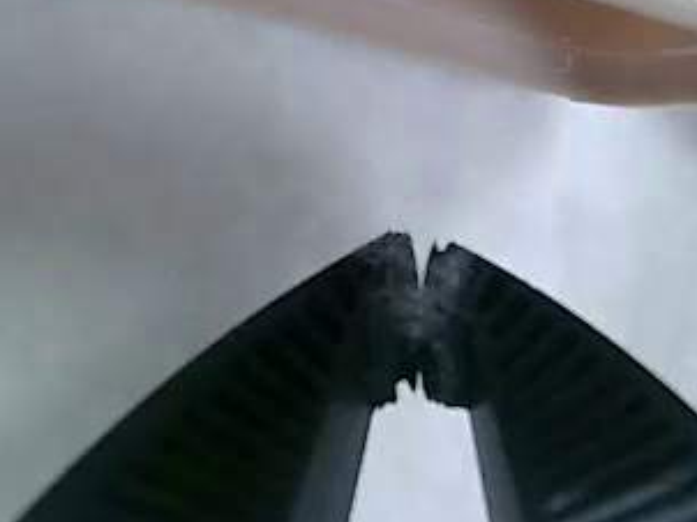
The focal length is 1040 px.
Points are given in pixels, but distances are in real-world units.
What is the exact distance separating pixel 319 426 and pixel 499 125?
0.088m

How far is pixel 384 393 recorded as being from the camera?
0.425 ft

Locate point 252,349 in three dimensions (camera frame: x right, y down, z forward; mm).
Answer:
(-11, 10, 122)

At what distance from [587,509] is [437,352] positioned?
0.124 feet

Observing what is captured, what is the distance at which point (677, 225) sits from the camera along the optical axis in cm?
18.7

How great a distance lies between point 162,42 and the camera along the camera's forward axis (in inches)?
6.86

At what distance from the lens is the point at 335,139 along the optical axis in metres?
0.179

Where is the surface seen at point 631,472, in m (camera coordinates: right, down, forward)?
(0.027, 0.020, 0.098)

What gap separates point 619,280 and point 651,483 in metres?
0.094

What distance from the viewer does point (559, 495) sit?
0.097 metres

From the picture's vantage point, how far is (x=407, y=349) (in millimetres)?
130

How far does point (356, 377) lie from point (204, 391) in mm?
17

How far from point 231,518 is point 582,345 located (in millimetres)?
45

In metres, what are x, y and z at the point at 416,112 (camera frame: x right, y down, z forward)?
(0.012, -0.026, 0.180)

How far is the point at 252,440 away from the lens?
107mm

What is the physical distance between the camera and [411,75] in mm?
180

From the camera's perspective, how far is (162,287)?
0.177m
